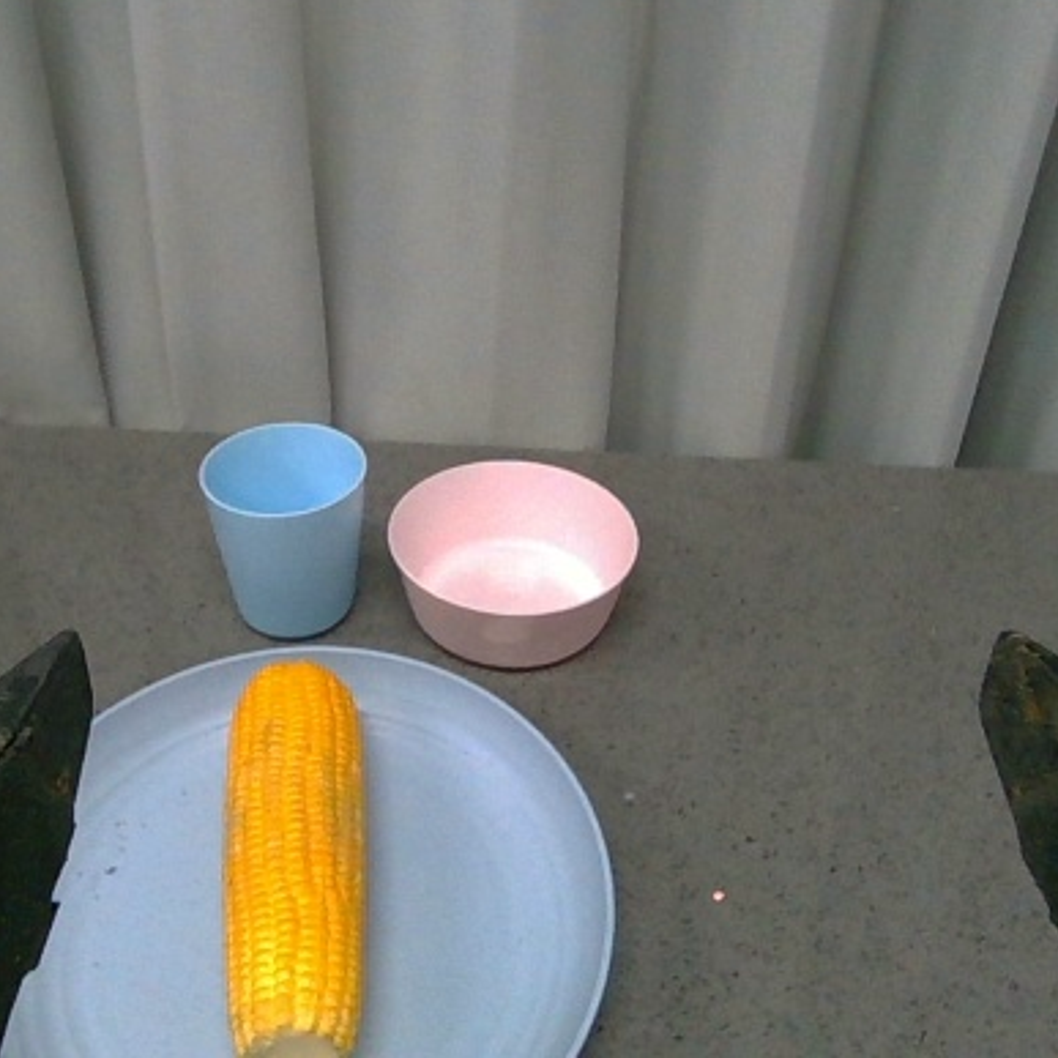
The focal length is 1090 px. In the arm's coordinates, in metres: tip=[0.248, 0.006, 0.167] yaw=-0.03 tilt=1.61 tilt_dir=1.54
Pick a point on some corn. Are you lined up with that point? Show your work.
Corn: at (296, 848)
Going straight down, the gripper lands: below the picture
Gap right in the picture ≈ -0.057 m
Gap up in the picture ≈ 0.180 m
Picture right, in the arm's axes = (cos(yaw), sin(yaw)) = (cos(-0.03), sin(-0.03)) = (1.000, -0.030)
Picture up, in the arm's axes = (-sin(yaw), cos(yaw)) = (0.030, 1.000)
Move = gap right · picture right + gap up · picture up = -0.057 · (1.000, -0.030) + 0.180 · (0.030, 1.000) = (-0.052, 0.182) m
New position = tip + move = (0.248, 0.006) + (-0.052, 0.182) = (0.196, 0.188) m
Distance to move = √((-0.052)² + 0.182²) = 0.189 m
Lined up (within 0.02 m)? 0.189 ≥ 0.02, so no
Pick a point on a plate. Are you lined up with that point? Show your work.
Plate: at (479, 895)
Going straight down, the gripper lands: below the picture
Gap right in the picture ≈ 0.005 m
Gap up in the picture ≈ 0.194 m
Picture right, in the arm's axes = (cos(yaw), sin(yaw)) = (cos(-0.03), sin(-0.03)) = (1.000, -0.030)
Picture up, in the arm's axes = (-sin(yaw), cos(yaw)) = (0.030, 1.000)
Move = gap right · picture right + gap up · picture up = 0.005 · (1.000, -0.030) + 0.194 · (0.030, 1.000) = (0.011, 0.194) m
New position = tip + move = (0.248, 0.006) + (0.011, 0.194) = (0.259, 0.200) m
Distance to move = √(0.011² + 0.194²) = 0.194 m
Lined up (within 0.02 m)? 0.194 ≥ 0.02, so no
